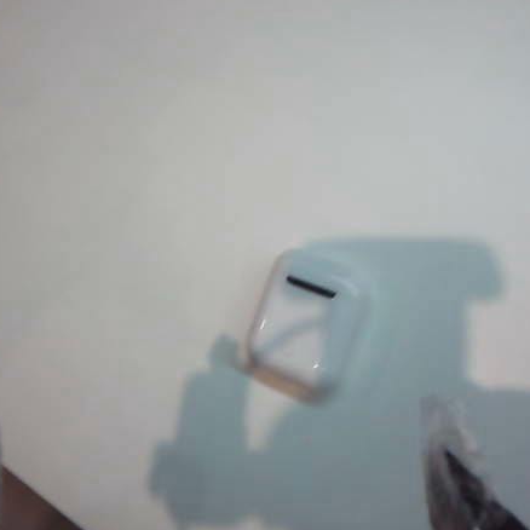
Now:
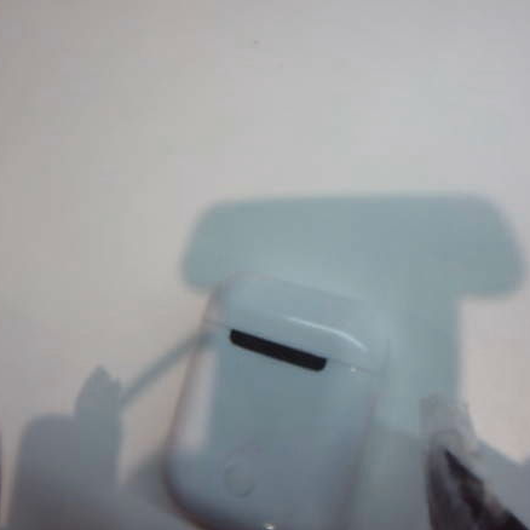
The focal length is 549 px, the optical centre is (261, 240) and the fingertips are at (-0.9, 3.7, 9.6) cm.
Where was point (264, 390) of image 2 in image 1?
[302, 305]
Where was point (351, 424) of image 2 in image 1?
[348, 325]
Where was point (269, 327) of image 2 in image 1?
[306, 275]
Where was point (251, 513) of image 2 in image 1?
[291, 364]
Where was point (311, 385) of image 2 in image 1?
[327, 304]
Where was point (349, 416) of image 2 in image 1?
[346, 321]
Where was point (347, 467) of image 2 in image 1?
[343, 347]
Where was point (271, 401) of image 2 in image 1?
[306, 311]
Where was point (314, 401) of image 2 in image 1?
[328, 312]
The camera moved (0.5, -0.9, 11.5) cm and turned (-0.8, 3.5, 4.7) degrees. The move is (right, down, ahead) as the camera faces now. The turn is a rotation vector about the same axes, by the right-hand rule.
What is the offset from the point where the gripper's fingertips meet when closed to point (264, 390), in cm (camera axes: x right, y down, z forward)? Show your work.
Match in image 1: (302, 305)
Lens distortion: small
Corrected for the turn = (302, 305) rotated by (0.8, -3.5, -4.7) degrees = (273, 295)
Disparity in y = 295 − 390 = -95 px
Pixels from centre = 295 − 240 = 55 px
Depth = (focal length × move down − pixels from centre × move ahead) ÷ disparity = (549 × (-0.9) − 55 × 11.5) ÷ (-95) = (-494.1 − 632.5) ÷ (-95) = -1126.6 ÷ (-95) = 11.9 cm
Right of the camera = (x − centre x) × depth ÷ focal length = (264 − 261) × 11.9 ÷ 549 = 0.1 cm
Down from the camera = (y − centre y) × depth ÷ focal length = (390 − 240) × 11.9 ÷ 549 = 3.3 cm
Offset = (right, down, depth) − fingertips = (0.1, 3.3, 11.9) − (-0.9, 3.7, 9.6) = (1.0, -0.4, 2.3) cm
Between the fingers? no
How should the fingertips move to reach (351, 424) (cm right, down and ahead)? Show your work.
Match in image 1: (348, 325)
Lens distortion: small
Corrected for the turn = (348, 325) rotated by (0.8, -3.5, -4.7) degrees = (320, 311)
Disparity in y = 311 − 424 = -113 px
Pixels from centre = 311 − 240 = 71 px
Depth = (focal length × move down − pixels from centre × move ahead) ÷ disparity = (549 × (-0.9) − 71 × 11.5) ÷ (-113) = (-494.1 − 816.5) ÷ (-113) = -1310.6 ÷ (-113) = 11.6 cm
Right of the camera = (x − centre x) × depth ÷ focal length = (351 − 261) × 11.6 ÷ 549 = 1.9 cm
Down from the camera = (y − centre y) × depth ÷ focal length = (424 − 240) × 11.6 ÷ 549 = 3.9 cm
Offset = (right, down, depth) − fingertips = (1.9, 3.9, 11.6) − (-0.9, 3.7, 9.6) = (2.8, 0.2, 2.0) cm
Between the fingers? no
